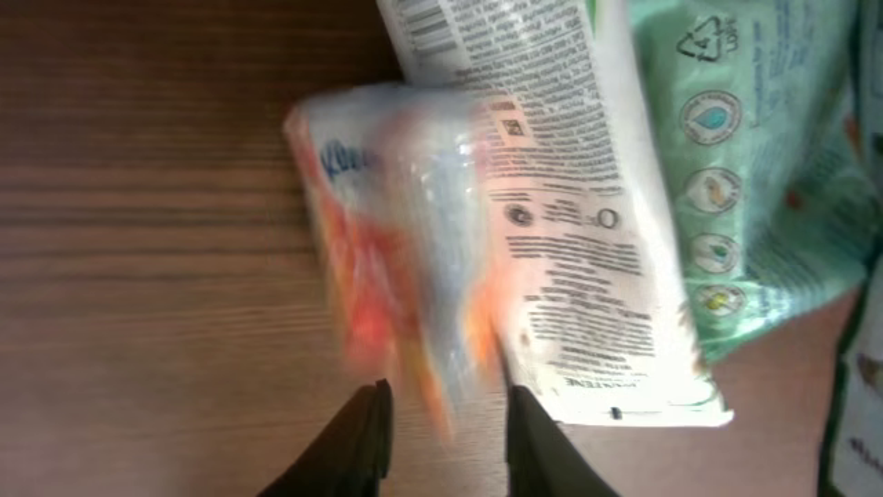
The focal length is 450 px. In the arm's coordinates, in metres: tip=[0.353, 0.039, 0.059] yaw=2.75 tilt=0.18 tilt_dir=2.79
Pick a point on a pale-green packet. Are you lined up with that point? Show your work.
Pale-green packet: pixel (742, 60)
Going straight down, the gripper lands at: (404, 267)
Gap right in the picture ≈ 0.076 m
Gap up in the picture ≈ 0.068 m
Picture right, in the arm's axes = (cos(yaw), sin(yaw)) = (cos(2.75), sin(2.75)) = (-0.924, 0.382)
Picture up, in the arm's axes = (-sin(yaw), cos(yaw)) = (-0.382, -0.924)
Move = gap right * picture right + gap up * picture up = 0.076 * (-0.924, 0.382) + 0.068 * (-0.382, -0.924) = (-0.096, -0.034) m
New position = tip + move = (0.353, 0.039) + (-0.096, -0.034) = (0.257, 0.005) m
Distance to move = sqrt((-0.096)^2 + (-0.034)^2) = 0.102 m
Lined up (within 0.02 m)? 0.102 >= 0.02, so no
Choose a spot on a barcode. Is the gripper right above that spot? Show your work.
Barcode: pixel (428, 28)
Going straight down, the gripper lands at: (404, 267)
Gap right in the picture ≈ 0.004 m
Gap up in the picture ≈ 0.074 m
Picture right, in the arm's axes = (cos(yaw), sin(yaw)) = (cos(2.75), sin(2.75)) = (-0.924, 0.382)
Picture up, in the arm's axes = (-sin(yaw), cos(yaw)) = (-0.382, -0.924)
Move = gap right * picture right + gap up * picture up = 0.004 * (-0.924, 0.382) + 0.074 * (-0.382, -0.924) = (-0.032, -0.067) m
New position = tip + move = (0.353, 0.039) + (-0.032, -0.067) = (0.321, -0.028) m
Distance to move = sqrt((-0.032)^2 + (-0.067)^2) = 0.074 m
Lined up (within 0.02 m)? 0.074 >= 0.02, so no
